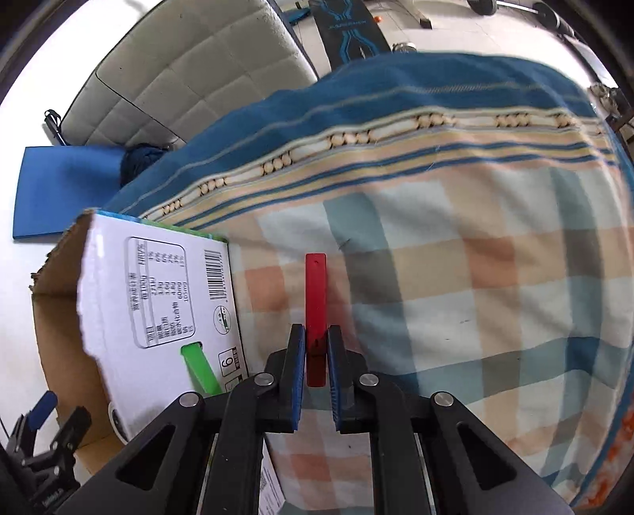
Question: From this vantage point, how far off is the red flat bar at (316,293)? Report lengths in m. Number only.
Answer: 0.118

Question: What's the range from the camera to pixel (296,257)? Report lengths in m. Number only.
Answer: 0.149

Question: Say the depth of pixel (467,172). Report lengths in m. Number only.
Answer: 0.105

